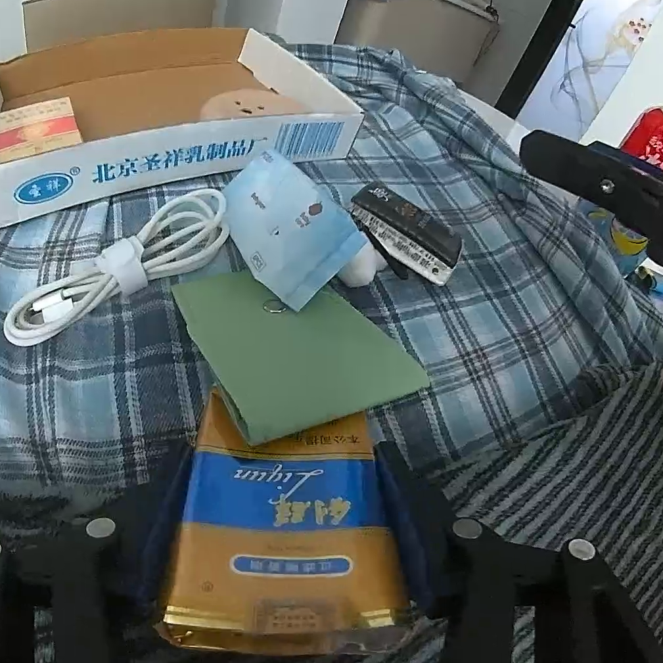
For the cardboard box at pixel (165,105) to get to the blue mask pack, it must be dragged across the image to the right.
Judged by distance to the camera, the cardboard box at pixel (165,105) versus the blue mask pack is farther.
